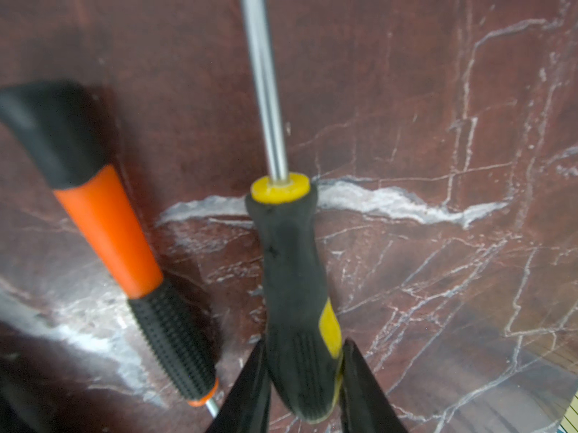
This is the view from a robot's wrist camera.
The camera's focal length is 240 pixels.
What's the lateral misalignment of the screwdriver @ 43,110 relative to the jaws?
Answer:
5.1cm to the left
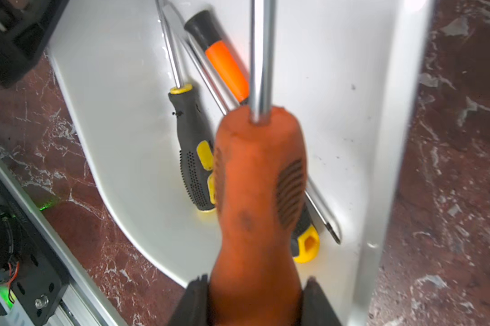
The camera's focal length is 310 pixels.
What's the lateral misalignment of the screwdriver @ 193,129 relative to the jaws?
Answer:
4.0cm to the left
